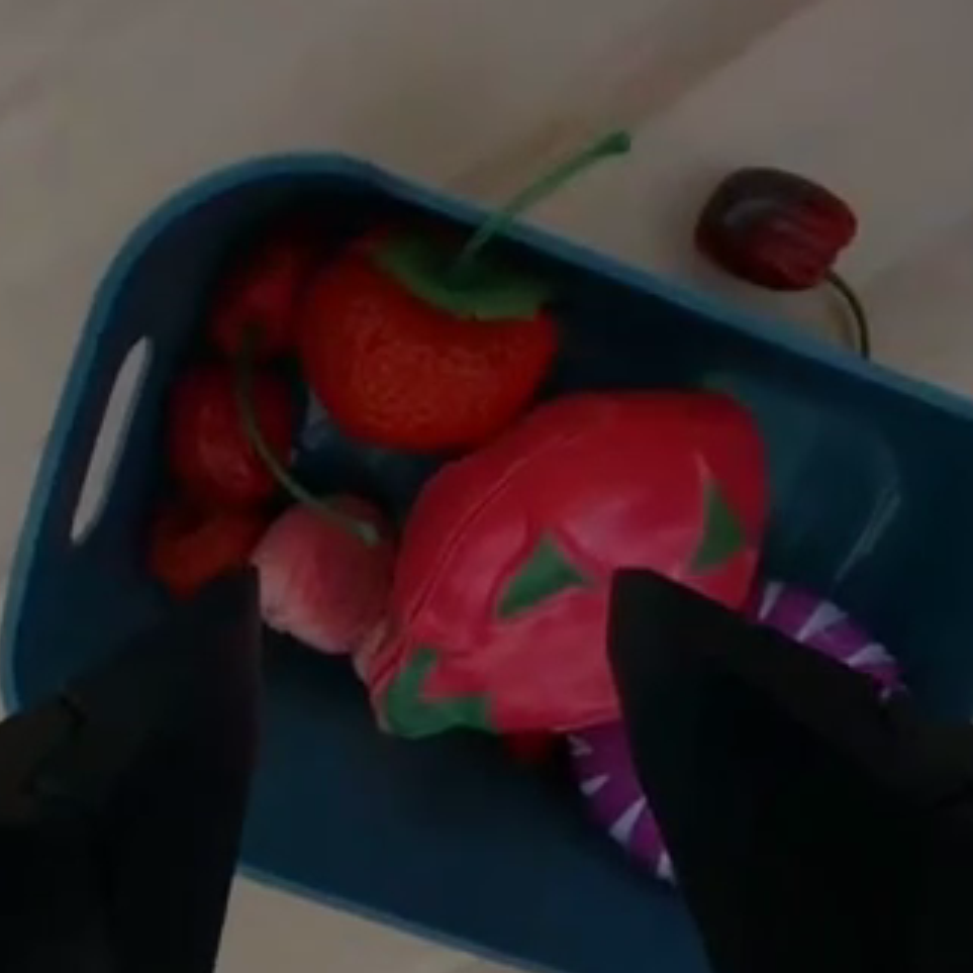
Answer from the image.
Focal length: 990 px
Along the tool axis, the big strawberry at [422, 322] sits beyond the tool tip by 48 mm.
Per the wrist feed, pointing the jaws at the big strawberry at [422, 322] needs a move up.
